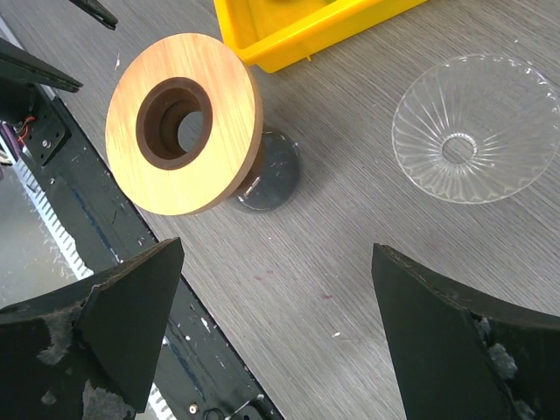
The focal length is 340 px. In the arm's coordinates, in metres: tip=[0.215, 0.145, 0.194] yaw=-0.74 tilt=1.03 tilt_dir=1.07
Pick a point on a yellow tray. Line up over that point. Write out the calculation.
Yellow tray: pixel (292, 39)
Going straight down, the gripper lands at: (349, 249)
Offset right in the image ≈ -0.032 m
Offset up in the image ≈ 0.176 m
Image right, in the arm's axes = (cos(yaw), sin(yaw)) = (cos(-0.74), sin(-0.74)) = (0.738, -0.674)
Image up, in the arm's axes = (-sin(yaw), cos(yaw)) = (0.674, 0.738)
Move = offset right · image right + offset up · image up = -0.032 · (0.738, -0.674) + 0.176 · (0.674, 0.738) = (0.095, 0.151) m
Target = tip + move = (0.215, 0.145) + (0.095, 0.151) = (0.310, 0.296) m
Distance to move = √(0.095² + 0.151²) = 0.178 m
Lined up before the move (within 0.02 m)? 0.178 ≥ 0.02, so no
